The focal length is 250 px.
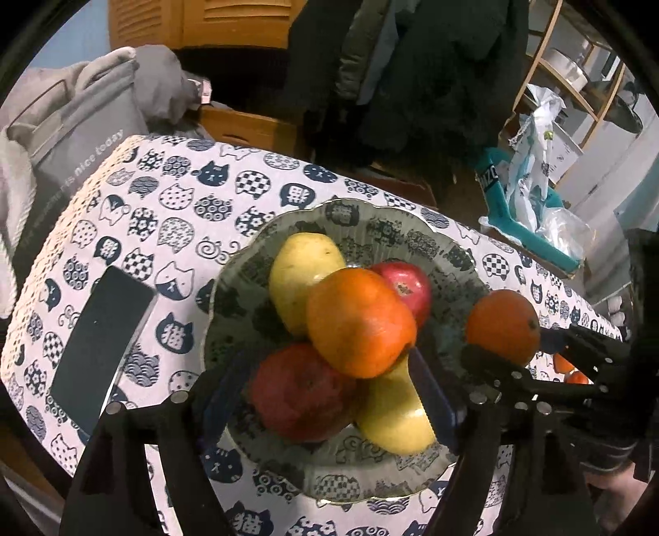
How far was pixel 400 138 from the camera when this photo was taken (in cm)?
41.6

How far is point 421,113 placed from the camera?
0.375 meters

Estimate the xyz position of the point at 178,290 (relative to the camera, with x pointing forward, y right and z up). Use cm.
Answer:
(20.9, -14.0, -1.1)

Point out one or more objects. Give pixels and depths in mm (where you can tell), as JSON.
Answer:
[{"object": "ribbed glass plate", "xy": [231, 285]}, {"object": "dark phone", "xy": [103, 346]}, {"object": "orange", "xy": [358, 322], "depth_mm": 116}, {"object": "grey bag", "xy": [74, 136]}]

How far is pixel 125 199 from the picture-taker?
0.714ft

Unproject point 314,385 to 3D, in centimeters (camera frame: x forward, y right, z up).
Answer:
(13.9, -0.8, -6.3)

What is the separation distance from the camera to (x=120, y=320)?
6.76 inches

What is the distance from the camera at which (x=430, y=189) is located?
0.659 m

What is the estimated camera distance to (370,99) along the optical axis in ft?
1.235

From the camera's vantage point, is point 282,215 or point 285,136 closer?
point 282,215

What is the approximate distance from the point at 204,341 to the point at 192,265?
103mm

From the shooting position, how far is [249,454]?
4.92 inches

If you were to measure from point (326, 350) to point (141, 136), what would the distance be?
0.392 meters

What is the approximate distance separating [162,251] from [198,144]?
0.151 m

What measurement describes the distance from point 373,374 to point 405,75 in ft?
1.424

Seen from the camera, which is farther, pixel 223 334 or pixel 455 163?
pixel 455 163

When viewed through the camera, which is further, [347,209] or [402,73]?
[402,73]

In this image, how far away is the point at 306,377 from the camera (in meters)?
0.142
